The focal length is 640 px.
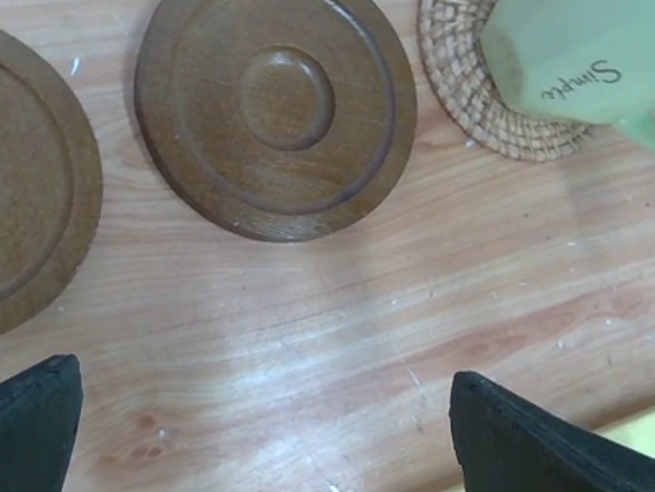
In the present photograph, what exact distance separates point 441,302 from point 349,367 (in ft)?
0.163

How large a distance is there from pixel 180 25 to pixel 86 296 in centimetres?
10.3

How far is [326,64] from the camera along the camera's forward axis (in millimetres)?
252

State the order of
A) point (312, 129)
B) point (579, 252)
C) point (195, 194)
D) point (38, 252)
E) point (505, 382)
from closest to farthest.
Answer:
point (38, 252) → point (195, 194) → point (312, 129) → point (505, 382) → point (579, 252)

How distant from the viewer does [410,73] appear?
0.263m

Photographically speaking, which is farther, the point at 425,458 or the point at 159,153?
the point at 425,458

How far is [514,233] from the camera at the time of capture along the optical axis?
28.7cm

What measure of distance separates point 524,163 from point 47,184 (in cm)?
20.0

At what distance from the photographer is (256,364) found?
0.235 meters

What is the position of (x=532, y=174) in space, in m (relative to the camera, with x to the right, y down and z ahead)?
(0.090, -0.031, 0.294)

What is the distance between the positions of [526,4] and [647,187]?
12.8 centimetres

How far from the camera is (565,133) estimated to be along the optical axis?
0.297m

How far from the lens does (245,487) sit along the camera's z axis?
8.93 inches

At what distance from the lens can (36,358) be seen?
0.672 ft

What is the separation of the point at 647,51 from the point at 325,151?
109 mm

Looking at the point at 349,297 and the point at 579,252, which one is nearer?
the point at 349,297

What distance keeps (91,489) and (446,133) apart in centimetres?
19.9

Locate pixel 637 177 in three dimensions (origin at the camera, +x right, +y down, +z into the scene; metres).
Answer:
(0.147, -0.032, 0.318)

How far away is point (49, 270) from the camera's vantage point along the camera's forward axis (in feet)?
0.662

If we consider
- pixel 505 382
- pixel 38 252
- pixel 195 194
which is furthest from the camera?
pixel 505 382

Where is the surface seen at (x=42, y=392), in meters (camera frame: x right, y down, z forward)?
(-0.056, 0.028, 0.117)

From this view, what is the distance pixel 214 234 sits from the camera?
0.235 meters

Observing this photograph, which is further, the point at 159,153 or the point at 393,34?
the point at 393,34
